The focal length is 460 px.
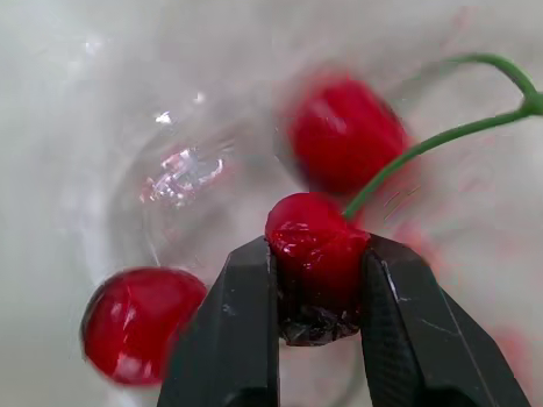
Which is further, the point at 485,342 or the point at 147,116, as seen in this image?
the point at 147,116

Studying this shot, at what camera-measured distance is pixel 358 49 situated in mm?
124

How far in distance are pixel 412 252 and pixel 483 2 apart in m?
0.074

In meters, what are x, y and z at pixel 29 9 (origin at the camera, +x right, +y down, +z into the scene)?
(-0.079, -0.063, 0.149)

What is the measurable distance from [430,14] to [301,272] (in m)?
0.079

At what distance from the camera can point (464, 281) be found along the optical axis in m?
0.115

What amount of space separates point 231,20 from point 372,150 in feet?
0.199

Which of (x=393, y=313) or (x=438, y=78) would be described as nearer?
(x=393, y=313)

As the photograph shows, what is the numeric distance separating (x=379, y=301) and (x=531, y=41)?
0.269ft

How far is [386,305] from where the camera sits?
0.237ft

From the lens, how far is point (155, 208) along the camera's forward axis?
13.4cm

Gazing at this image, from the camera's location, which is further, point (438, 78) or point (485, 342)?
point (438, 78)

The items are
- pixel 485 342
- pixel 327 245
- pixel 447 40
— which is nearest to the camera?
pixel 485 342

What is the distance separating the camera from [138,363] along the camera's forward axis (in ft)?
0.353

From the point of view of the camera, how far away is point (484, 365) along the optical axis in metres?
0.062

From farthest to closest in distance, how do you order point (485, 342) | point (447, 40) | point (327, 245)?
point (447, 40) → point (327, 245) → point (485, 342)

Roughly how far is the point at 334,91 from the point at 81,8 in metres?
0.090

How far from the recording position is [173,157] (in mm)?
135

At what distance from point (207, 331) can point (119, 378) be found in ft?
0.185

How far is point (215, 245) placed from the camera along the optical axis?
0.425 feet

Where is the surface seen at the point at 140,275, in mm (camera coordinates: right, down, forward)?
(-35, 19, 119)

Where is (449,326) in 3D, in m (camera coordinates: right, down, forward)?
(0.026, 0.018, 0.067)

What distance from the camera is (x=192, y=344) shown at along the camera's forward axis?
0.218 feet
